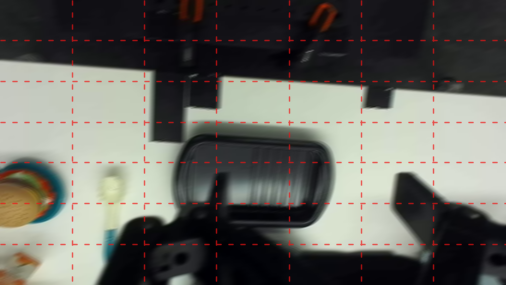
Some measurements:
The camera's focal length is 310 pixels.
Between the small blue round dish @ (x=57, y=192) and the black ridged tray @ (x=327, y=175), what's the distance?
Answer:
~42.0 centimeters
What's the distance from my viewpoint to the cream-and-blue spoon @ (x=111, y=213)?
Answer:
~48.6 centimeters
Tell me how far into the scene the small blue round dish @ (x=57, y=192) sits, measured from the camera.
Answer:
~46.1 centimeters
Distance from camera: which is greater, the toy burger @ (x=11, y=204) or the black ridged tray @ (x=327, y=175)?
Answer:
The black ridged tray
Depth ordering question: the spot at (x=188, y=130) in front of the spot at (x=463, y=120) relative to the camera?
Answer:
Yes
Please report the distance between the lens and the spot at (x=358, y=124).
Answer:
~52.7 centimeters
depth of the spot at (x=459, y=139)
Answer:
~56.6 centimeters
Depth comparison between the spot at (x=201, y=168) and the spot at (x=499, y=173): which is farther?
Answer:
The spot at (x=499, y=173)
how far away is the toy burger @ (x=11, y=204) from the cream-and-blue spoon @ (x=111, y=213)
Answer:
~12.9 centimeters
